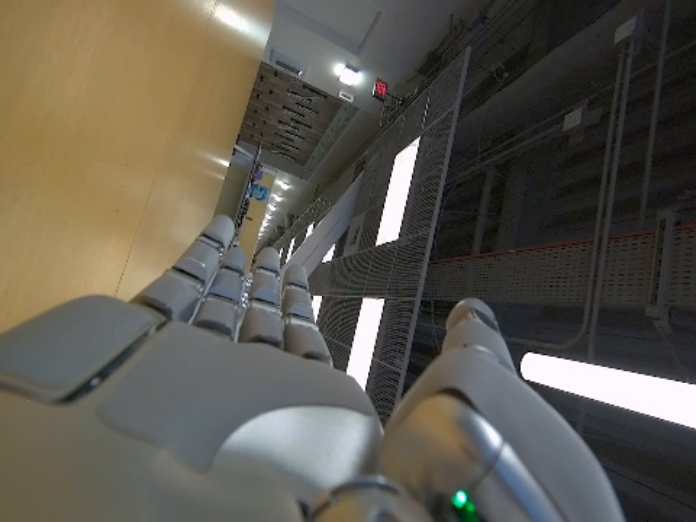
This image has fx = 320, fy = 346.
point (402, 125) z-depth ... 14.2 feet
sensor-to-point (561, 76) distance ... 8.4 feet
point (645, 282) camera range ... 5.2 feet
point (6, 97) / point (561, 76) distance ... 10.5 feet
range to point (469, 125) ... 11.0 feet
